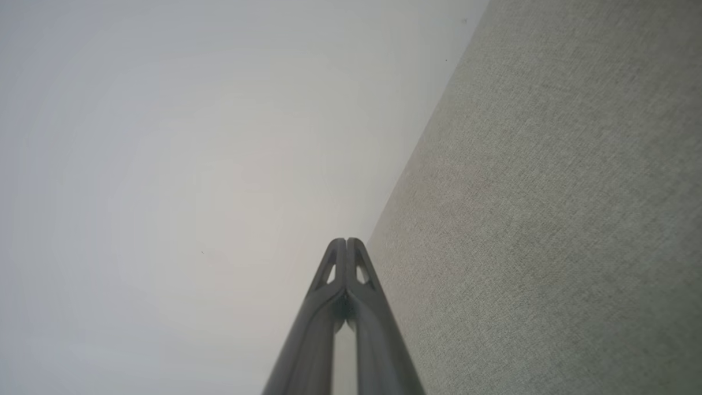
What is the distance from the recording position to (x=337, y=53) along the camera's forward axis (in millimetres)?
514

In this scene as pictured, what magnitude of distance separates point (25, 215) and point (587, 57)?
966 mm

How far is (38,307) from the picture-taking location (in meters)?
0.75

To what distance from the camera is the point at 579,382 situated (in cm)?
13.4

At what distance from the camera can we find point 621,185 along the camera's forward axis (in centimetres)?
13.8

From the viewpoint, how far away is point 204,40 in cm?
48.2

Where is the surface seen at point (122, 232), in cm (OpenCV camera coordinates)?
(-55.7, 8.5, 67.3)

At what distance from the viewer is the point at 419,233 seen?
1.012 feet

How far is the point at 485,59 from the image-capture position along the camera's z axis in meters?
0.29

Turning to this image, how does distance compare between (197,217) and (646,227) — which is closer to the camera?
(646,227)

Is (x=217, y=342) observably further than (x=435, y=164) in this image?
Yes

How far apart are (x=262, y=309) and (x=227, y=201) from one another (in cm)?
38.4

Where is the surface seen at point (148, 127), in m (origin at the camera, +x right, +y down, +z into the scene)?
(-0.398, -0.137, 0.548)

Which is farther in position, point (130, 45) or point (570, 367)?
point (130, 45)

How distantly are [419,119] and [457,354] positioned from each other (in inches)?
18.30

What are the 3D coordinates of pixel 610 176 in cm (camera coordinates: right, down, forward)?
(13.0, -1.1, 14.4)

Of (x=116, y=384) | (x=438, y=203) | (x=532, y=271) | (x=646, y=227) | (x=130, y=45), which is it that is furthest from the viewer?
(x=116, y=384)

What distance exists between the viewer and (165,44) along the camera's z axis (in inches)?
18.71

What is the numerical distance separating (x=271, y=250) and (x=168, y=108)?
15.60 inches

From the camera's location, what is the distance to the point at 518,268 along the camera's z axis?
0.18 meters

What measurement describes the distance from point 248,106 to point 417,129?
0.34m

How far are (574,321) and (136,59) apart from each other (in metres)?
0.67

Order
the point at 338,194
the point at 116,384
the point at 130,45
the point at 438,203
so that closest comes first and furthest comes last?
the point at 438,203 < the point at 130,45 < the point at 338,194 < the point at 116,384
